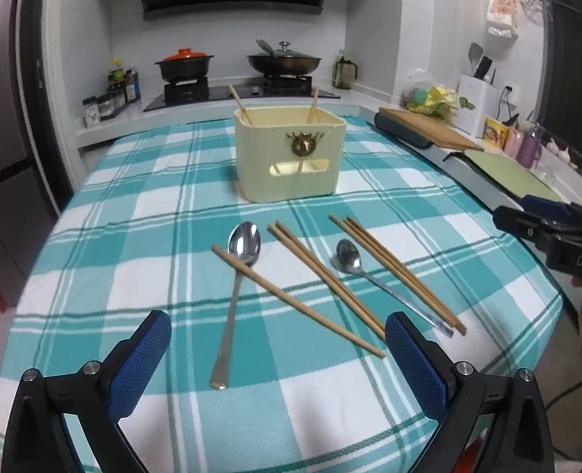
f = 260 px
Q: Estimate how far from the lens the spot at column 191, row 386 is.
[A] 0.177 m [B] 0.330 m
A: [A]
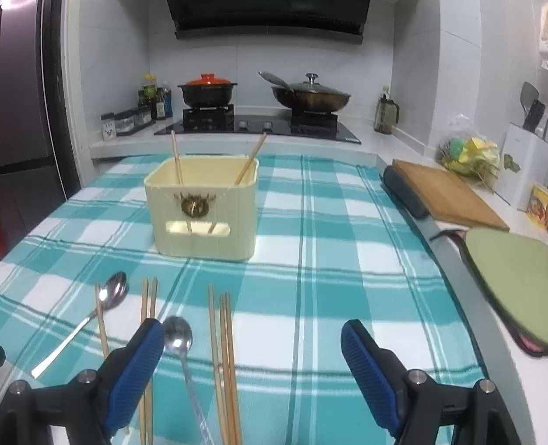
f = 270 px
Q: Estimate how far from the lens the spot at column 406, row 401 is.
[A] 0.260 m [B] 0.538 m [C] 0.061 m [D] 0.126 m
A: [C]
